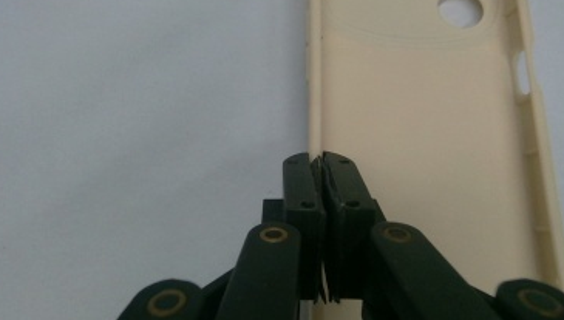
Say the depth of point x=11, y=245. Roughly 12.2cm from the viewpoint.
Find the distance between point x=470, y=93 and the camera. 11.6cm.
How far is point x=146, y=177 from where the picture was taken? It's about 12.7cm away.
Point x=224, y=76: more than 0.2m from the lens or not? No
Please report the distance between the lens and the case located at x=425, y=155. About 11.1cm from the camera.
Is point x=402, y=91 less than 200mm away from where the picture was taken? Yes
